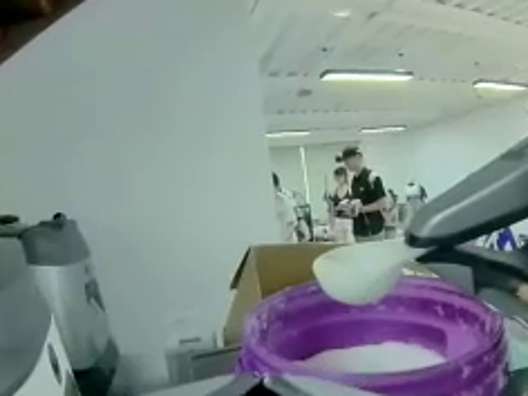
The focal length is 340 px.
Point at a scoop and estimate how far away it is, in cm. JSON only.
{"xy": [368, 269], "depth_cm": 15.6}
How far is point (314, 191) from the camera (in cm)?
475.3
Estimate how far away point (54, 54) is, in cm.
116.9
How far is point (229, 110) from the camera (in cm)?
144.9
